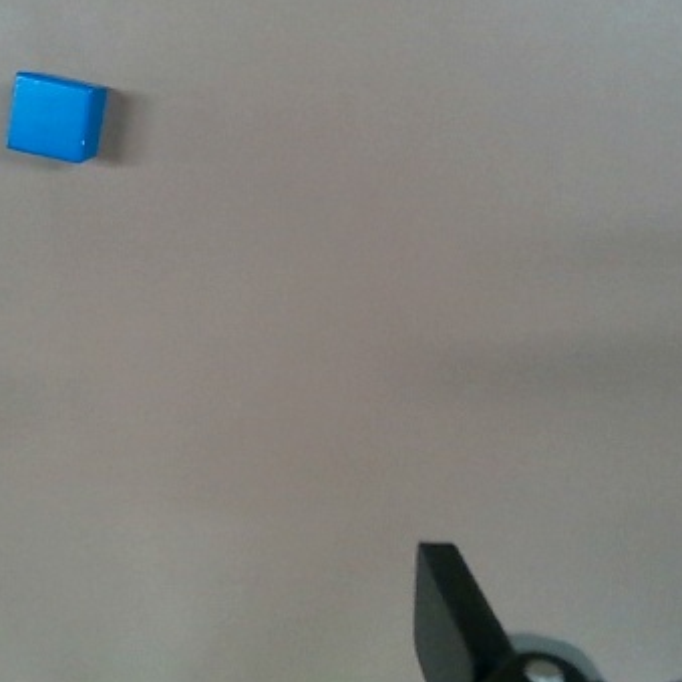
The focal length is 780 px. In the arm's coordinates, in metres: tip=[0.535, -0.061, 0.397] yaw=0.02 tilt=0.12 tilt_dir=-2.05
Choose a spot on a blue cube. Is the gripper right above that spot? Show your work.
Blue cube: at (55, 113)
Going straight down, the gripper lands at: (259, 235)
Gap right in the picture ~ -0.127 m
Gap up in the picture ~ 0.087 m
Picture right, in the arm's axes = (cos(yaw), sin(yaw)) = (cos(0.02), sin(0.02)) = (1.000, 0.020)
Picture up, in the arm's axes = (-sin(yaw), cos(yaw)) = (-0.020, 1.000)
Move = gap right * picture right + gap up * picture up = -0.127 * (1.000, 0.020) + 0.087 * (-0.020, 1.000) = (-0.129, 0.084) m
Goal = tip + move = (0.535, -0.061) + (-0.129, 0.084) = (0.406, 0.023) m
Distance to move = sqrt((-0.129)**2 + 0.084**2) = 0.154 m
Lined up (within 0.02 m)? 0.154 >= 0.02, so no
